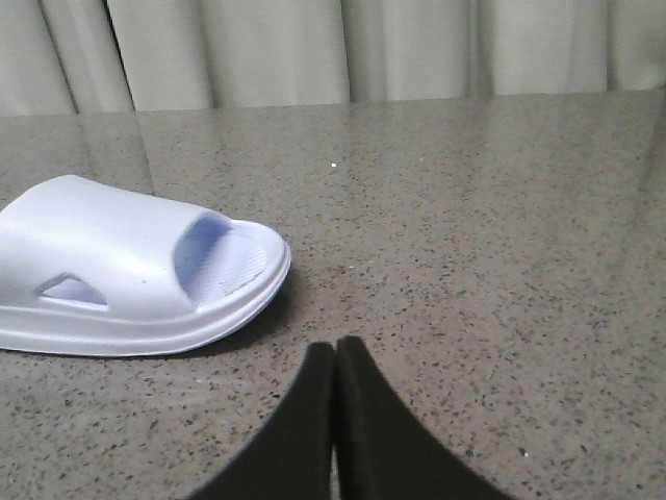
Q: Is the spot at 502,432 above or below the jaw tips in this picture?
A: In the picture, the spot at 502,432 is below the jaw tips.
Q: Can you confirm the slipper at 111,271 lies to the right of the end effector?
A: no
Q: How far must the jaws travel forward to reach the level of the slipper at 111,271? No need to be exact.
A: I'd say 10 centimeters.
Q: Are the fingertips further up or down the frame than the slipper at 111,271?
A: The fingertips are further down in the frame.
